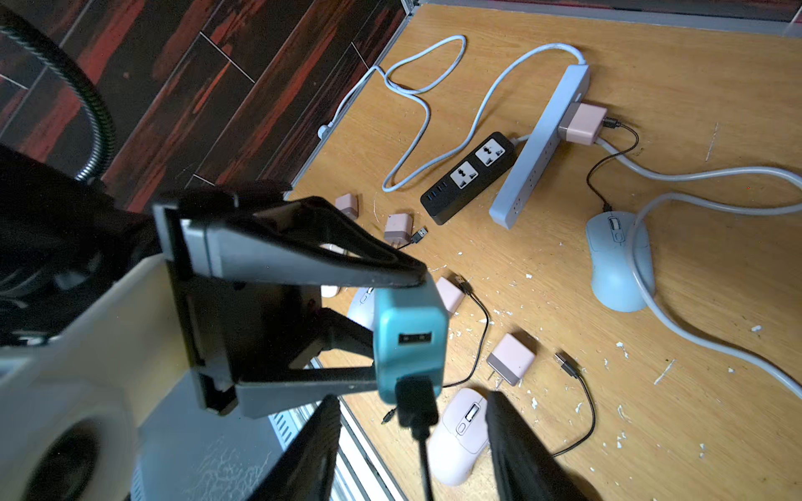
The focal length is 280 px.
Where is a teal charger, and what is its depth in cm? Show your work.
Location: (409, 334)
Edge pixels: (373, 338), (446, 338)
Apparent span = 446 − 373 = 73 px
Actual span ≈ 2.7 cm
Depth = focal length × actual span / apparent span = 280 × 2.7 / 73 = 10.4 cm
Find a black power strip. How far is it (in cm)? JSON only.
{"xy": [468, 178], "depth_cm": 43.3}
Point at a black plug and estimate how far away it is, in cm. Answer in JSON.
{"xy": [416, 403], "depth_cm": 9.8}
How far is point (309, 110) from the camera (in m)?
0.71
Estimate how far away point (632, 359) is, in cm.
30.4
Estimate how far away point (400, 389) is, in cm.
10.3
